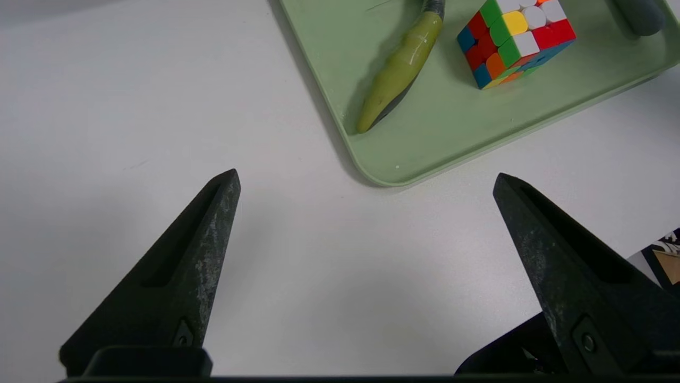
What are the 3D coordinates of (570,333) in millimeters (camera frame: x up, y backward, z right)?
(-34, -83, 57)

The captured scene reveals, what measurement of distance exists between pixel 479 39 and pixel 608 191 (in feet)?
0.613

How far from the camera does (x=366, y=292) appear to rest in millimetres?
262

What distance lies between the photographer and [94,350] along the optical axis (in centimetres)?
6.2

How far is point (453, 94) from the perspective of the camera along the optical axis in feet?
0.988

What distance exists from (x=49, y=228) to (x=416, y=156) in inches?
10.74

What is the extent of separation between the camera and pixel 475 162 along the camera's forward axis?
0.297 m

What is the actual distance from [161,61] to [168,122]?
50 millimetres

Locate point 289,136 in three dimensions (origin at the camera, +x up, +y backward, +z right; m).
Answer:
(0.045, -0.272, -0.039)

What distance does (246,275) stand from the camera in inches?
9.80

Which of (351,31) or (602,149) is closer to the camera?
(351,31)

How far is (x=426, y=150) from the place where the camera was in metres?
0.287

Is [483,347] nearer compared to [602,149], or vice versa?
[483,347]

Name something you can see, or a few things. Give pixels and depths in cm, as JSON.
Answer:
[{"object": "pale green tray", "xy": [451, 128], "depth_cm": 29.5}]

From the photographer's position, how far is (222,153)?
0.260 m

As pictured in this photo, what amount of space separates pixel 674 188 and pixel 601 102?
4.28 inches

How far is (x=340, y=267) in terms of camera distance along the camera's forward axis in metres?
0.262

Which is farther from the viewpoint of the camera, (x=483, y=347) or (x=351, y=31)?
(x=351, y=31)
